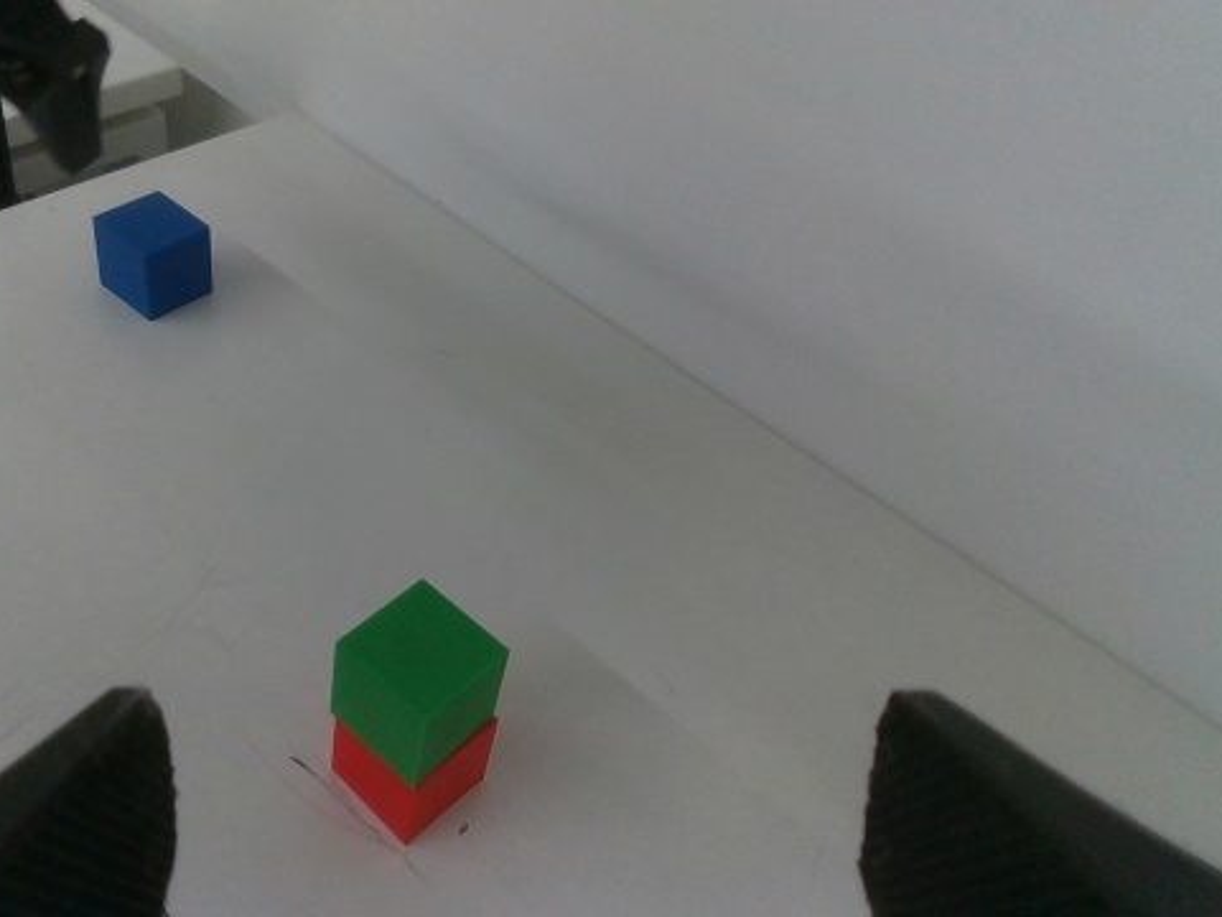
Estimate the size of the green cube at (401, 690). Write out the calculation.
Real size ~ 6.7 cm
Edges: (358, 734), (472, 621)
Apparent size = sqrt((472 - 358)**2 + (734 - 621)**2) = 161 px
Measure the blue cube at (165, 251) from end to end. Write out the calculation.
Real size ~ 7.8 cm
Edges: (100, 277), (211, 233)
Apparent size = sqrt((211 - 100)**2 + (277 - 233)**2) = 119 px
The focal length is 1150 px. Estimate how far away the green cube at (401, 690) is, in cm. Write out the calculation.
Depth = focal length * real size / apparent size = 1150 * 6.7 / 161 = 47.9 cm
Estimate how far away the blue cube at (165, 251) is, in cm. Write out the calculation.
Depth = focal length * real size / apparent size = 1150 * 7.8 / 119 = 75.4 cm
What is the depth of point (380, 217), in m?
0.849
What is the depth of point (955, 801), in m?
0.100
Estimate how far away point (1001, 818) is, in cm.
9.3
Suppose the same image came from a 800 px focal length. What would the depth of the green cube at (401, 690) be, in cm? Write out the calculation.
Depth = focal length * real size / apparent size = 800 * 6.7 / 161 = 33.3 cm
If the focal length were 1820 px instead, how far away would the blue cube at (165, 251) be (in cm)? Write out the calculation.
Depth = focal length * real size / apparent size = 1820 * 7.8 / 119 = 119.3 cm
